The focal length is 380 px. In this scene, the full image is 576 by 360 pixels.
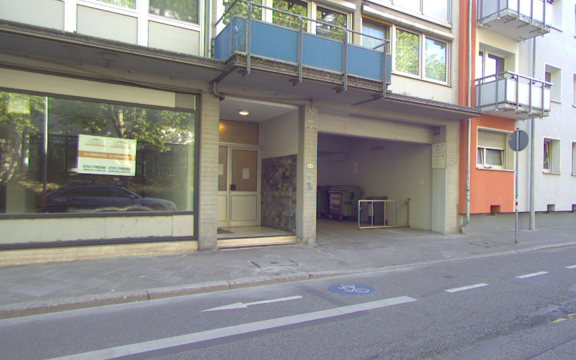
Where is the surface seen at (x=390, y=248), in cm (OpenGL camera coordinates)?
(248, -159, -906)

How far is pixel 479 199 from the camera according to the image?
12534 mm

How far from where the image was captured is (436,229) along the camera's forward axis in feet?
39.2

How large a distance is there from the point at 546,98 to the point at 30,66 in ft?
54.5

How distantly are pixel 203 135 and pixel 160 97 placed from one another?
3.70 feet

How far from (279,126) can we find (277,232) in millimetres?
2890

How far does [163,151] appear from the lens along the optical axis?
1138 centimetres

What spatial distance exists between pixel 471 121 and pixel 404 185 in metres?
3.04

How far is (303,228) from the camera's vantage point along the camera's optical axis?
9.46m

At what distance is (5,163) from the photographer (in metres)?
10.9

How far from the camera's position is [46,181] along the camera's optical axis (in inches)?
742

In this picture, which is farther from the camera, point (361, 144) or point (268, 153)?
point (361, 144)

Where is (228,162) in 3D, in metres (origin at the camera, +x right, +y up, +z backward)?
(-1.74, 0.49, -11.08)

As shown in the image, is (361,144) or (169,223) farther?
(361,144)

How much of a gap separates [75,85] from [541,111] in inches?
534

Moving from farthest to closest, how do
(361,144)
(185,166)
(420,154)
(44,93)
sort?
(361,144) → (420,154) → (185,166) → (44,93)

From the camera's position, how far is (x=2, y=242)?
22.1 ft

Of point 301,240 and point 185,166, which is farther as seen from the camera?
point 301,240

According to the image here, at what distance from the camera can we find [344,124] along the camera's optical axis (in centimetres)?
1073

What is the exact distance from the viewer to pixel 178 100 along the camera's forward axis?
8.14 metres

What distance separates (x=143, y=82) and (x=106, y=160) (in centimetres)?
168

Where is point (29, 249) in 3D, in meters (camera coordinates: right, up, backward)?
(-4.56, -1.19, -6.85)

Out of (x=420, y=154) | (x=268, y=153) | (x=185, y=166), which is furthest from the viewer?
(x=420, y=154)
